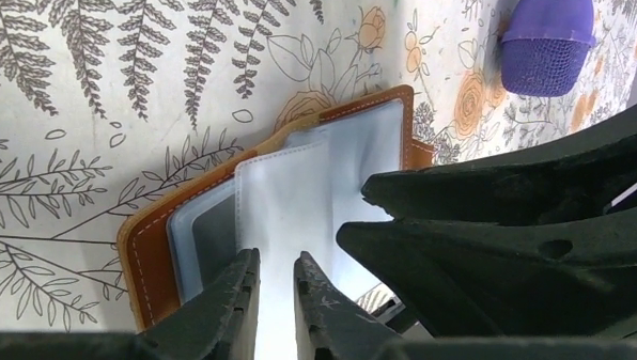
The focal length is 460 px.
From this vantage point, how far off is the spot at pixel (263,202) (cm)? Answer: 15.6cm
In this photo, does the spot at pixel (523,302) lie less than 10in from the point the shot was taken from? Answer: yes
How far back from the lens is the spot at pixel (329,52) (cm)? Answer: 18.5cm
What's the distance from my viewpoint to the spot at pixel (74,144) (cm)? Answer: 11.7cm
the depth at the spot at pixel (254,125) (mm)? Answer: 164mm
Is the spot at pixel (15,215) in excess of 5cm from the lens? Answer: yes
